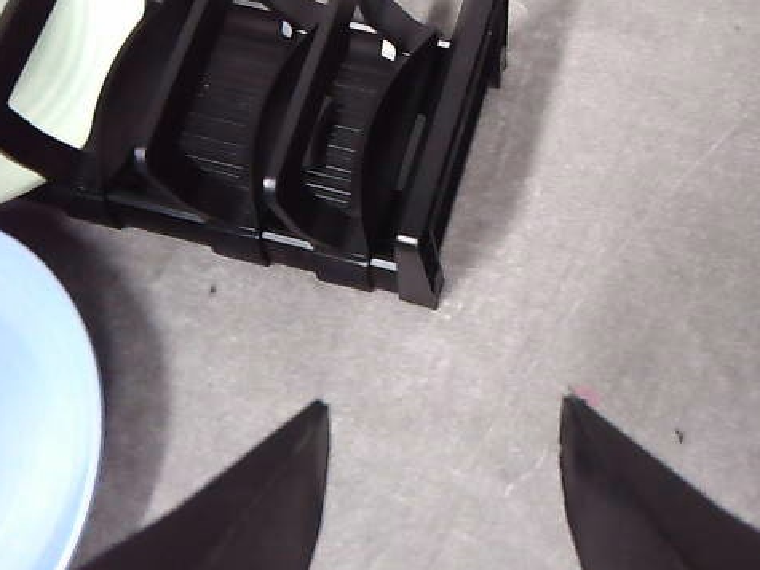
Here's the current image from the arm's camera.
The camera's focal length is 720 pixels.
Operator: How far ahead of your fingertips is the plate at (7,372), counting only the way the gripper faces (cm)? A rough figure will do. Just the number.
Robot: 15
Operator: Which direction, left or right, aligns the end effector with the plate at (7,372)?
Robot: left
